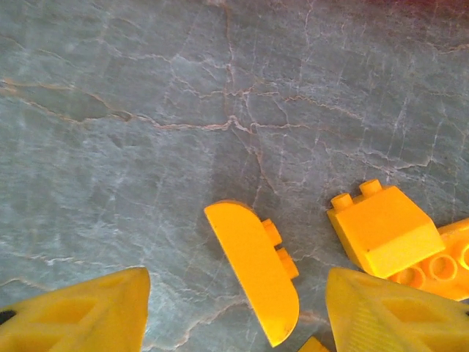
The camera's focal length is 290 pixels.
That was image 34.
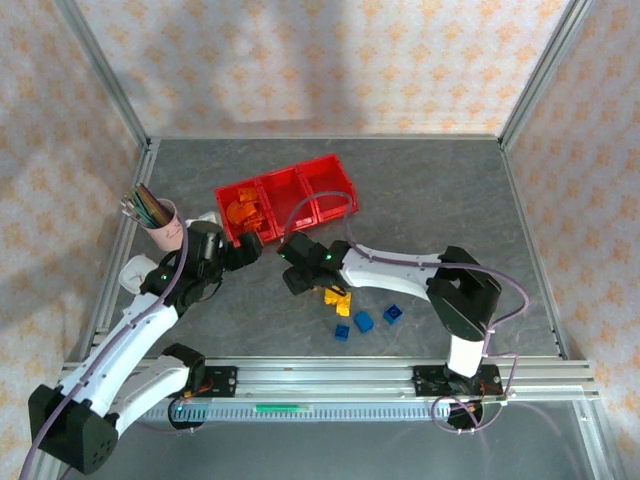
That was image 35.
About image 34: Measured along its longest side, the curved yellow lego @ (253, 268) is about 5.8 centimetres.
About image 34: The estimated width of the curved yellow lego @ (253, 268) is 2.4 centimetres.
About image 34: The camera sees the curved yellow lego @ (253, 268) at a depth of 11.8 centimetres.
